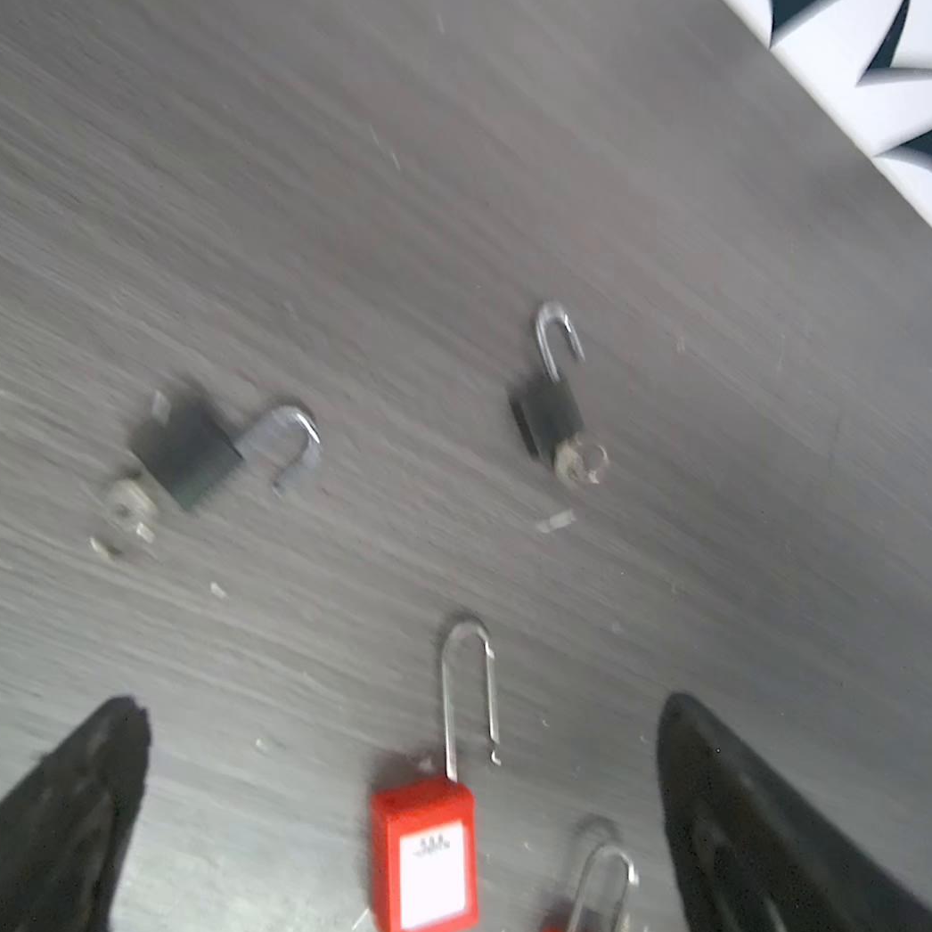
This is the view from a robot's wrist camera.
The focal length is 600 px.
Is the Euclidean distance from the gripper fingertips to the red padlock at (421, 815) at most 10 cm?
(A) No
(B) Yes
(A) No
Gripper stays still; the small black padlock at (546, 407) moves. Left or right in the image to align?
(A) left
(B) right
(A) left
For the small black padlock at (546, 407) to reach the red padlock at (421, 815), which vertical direction in the image does it need to move?
(A) down
(B) up
(A) down
